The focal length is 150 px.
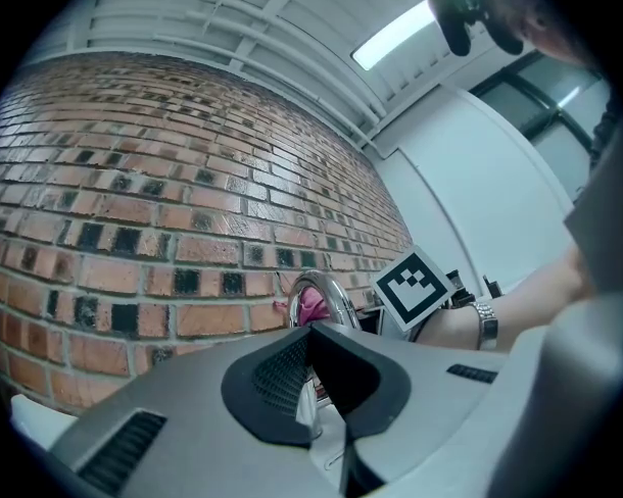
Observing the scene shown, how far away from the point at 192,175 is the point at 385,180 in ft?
6.137

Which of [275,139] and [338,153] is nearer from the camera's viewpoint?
[275,139]

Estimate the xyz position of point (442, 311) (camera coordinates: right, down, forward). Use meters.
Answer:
(0.136, 0.065, 0.125)

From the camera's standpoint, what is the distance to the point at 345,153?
3.704ft

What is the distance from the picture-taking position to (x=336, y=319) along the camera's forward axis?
0.404ft

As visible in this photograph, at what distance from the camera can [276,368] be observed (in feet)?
0.214

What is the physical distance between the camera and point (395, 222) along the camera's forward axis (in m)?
1.154

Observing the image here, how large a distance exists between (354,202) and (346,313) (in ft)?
2.391

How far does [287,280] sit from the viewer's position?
1.098ft

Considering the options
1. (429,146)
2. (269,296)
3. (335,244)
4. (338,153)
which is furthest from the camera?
(429,146)

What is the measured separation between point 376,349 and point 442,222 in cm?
156.8

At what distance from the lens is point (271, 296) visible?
29.6cm

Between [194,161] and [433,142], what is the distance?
2.005 meters

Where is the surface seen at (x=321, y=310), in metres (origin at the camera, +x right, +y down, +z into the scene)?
(0.014, 0.087, 0.206)

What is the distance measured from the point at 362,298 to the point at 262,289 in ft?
1.082

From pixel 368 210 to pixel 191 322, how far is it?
0.891 meters

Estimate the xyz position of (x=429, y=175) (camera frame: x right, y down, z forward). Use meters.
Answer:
(1.164, -0.731, 1.221)

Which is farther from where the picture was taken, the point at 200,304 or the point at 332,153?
the point at 332,153

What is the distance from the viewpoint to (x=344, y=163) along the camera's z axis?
965mm

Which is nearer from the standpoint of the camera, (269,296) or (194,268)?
(194,268)

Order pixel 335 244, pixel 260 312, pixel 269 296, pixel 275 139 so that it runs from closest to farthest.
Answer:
pixel 260 312 < pixel 269 296 < pixel 335 244 < pixel 275 139

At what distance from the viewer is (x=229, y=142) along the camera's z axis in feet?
1.271

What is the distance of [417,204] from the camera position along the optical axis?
4.331ft
